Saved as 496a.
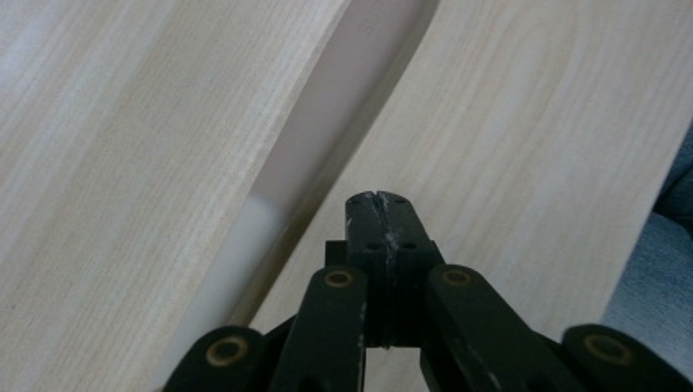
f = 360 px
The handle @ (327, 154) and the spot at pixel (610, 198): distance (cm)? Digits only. 10.5
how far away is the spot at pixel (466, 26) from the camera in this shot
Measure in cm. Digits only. 13.5
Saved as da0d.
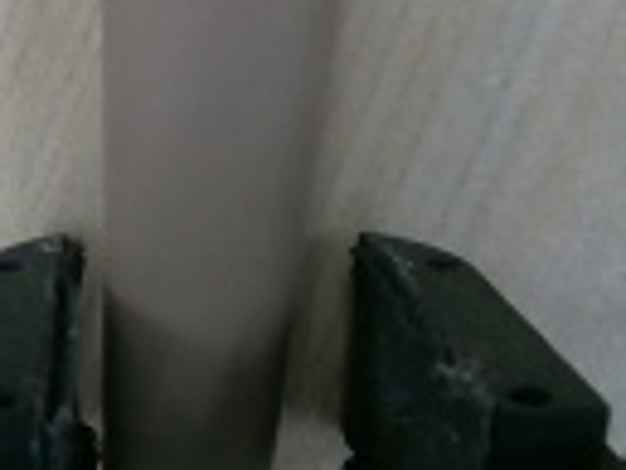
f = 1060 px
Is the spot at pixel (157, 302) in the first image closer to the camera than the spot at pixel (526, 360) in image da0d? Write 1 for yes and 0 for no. 0
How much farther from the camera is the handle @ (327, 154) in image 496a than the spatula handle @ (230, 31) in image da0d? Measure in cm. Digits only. 5.1
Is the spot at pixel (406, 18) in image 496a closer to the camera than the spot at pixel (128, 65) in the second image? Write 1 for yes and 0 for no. 0
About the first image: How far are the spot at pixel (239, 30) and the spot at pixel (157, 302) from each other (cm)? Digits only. 10.6
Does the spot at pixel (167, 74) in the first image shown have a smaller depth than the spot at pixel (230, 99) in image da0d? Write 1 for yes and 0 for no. 0
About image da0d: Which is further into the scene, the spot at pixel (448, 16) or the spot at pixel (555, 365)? spot at pixel (448, 16)
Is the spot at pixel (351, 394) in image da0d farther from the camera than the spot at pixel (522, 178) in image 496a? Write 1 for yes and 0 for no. 0
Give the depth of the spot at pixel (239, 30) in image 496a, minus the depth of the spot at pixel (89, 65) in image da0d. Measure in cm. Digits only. 3.0
